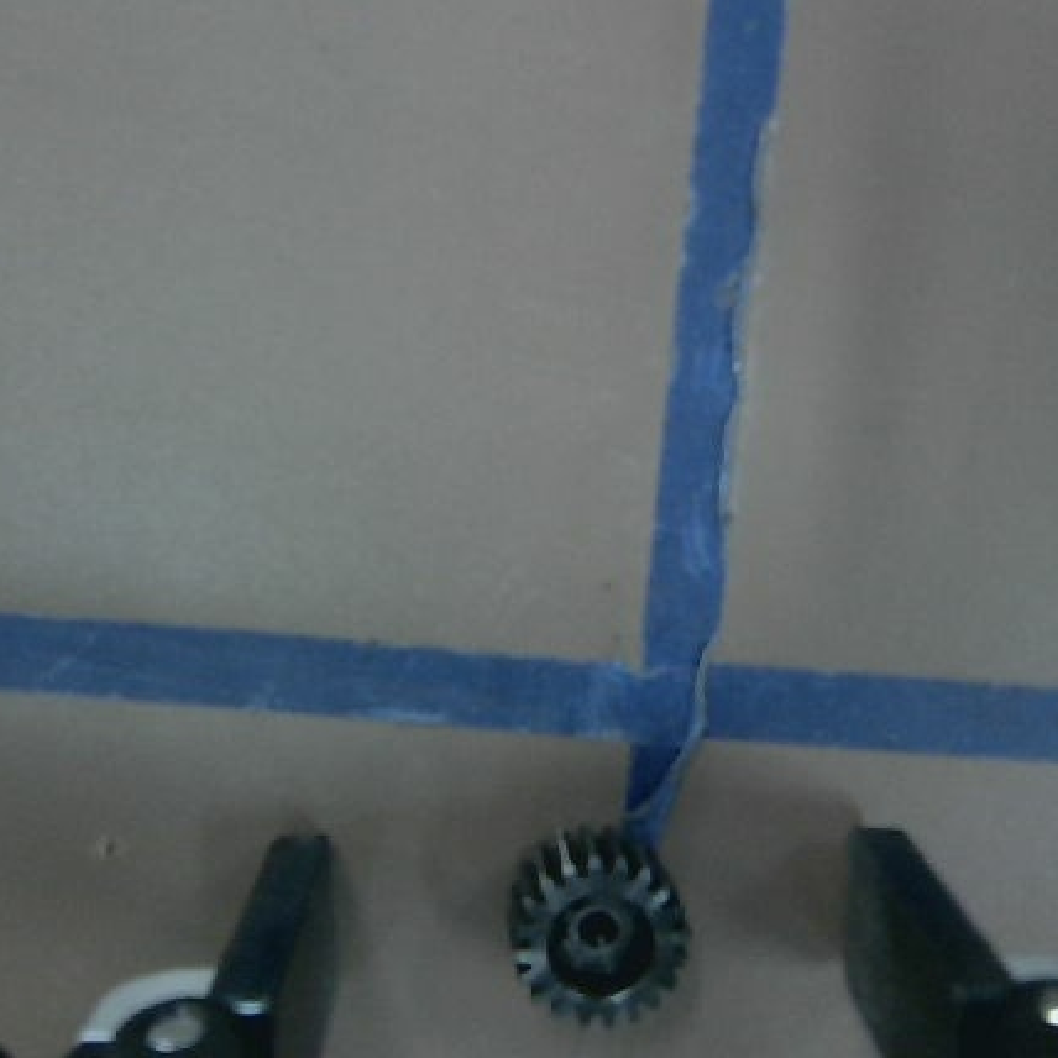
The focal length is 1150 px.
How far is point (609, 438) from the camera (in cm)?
14.6
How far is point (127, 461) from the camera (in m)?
0.144
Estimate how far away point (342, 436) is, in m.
0.145
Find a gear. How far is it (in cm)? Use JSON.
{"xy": [599, 933], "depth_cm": 14.3}
